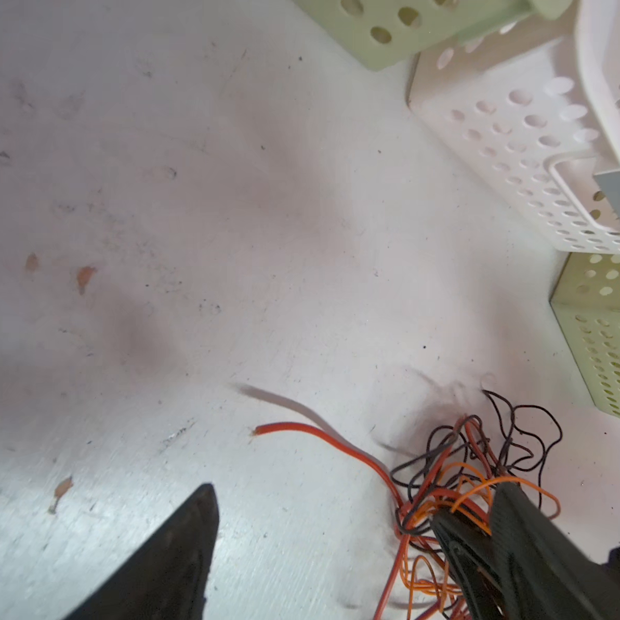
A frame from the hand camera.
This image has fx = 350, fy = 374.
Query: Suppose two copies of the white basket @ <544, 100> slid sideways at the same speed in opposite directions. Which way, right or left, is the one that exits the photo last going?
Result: left
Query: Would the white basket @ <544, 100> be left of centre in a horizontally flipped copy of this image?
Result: yes
